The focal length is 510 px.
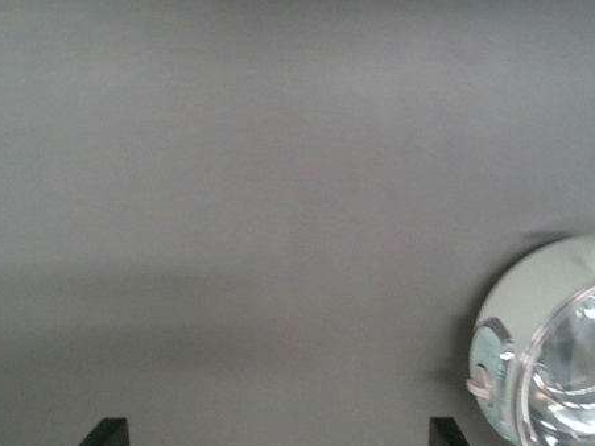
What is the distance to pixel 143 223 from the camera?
0.553 meters

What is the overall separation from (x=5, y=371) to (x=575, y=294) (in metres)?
0.611

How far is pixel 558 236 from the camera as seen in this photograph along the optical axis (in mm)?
548

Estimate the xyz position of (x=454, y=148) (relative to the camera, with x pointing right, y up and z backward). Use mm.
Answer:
(163, 77, -534)

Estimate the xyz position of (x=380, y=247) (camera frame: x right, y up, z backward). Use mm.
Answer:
(90, -27, -553)

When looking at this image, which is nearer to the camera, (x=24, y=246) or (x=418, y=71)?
(x=418, y=71)

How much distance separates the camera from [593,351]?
54.4 centimetres

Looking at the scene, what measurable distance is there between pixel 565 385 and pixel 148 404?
0.473 m

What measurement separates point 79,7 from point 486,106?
1.375 ft

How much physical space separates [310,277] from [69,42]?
1.131 feet

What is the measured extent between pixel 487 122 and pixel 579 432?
1.037ft

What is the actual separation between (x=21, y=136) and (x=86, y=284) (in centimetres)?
16.9

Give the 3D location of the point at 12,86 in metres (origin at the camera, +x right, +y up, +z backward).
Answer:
(-0.292, 0.139, -0.532)

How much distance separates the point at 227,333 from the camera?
57.2 centimetres

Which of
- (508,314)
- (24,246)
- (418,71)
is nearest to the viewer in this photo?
(508,314)

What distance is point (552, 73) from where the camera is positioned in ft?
1.707

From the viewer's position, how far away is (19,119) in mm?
537

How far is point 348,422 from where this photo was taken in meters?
0.590

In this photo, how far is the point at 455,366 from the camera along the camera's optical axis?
0.575 metres

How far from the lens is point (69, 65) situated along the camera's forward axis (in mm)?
527

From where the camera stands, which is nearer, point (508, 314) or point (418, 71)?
point (508, 314)

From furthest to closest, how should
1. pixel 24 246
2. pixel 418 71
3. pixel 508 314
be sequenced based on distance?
pixel 24 246 → pixel 418 71 → pixel 508 314

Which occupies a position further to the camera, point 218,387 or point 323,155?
point 218,387
